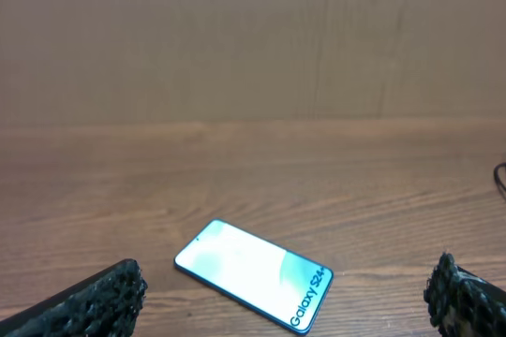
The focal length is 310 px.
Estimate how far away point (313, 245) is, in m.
0.355
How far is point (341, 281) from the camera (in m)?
0.318
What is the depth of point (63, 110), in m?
0.554
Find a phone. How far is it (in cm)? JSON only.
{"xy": [273, 280], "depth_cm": 30.5}
